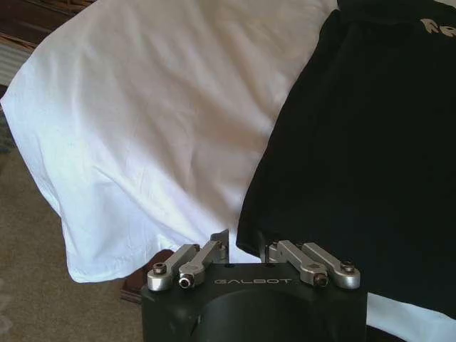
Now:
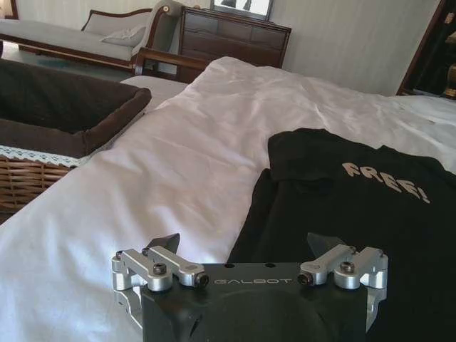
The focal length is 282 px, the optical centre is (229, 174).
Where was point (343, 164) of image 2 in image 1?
[422, 20]
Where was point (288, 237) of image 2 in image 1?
[356, 72]
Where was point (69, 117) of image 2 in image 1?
out of view
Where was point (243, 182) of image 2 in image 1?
[310, 20]
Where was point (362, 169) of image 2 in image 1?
[441, 27]
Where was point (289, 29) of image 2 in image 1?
out of view
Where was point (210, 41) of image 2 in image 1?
out of view
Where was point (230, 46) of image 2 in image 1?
out of view
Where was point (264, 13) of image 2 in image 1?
out of view
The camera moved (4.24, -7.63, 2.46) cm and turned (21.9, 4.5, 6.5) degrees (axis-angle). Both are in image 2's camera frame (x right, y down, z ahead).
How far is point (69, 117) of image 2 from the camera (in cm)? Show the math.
In image 1: out of view, so can't triangulate
Depth by eye ≈ 63.4 cm
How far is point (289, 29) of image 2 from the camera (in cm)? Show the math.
In image 1: out of view, so can't triangulate
Depth by eye ≈ 280.3 cm
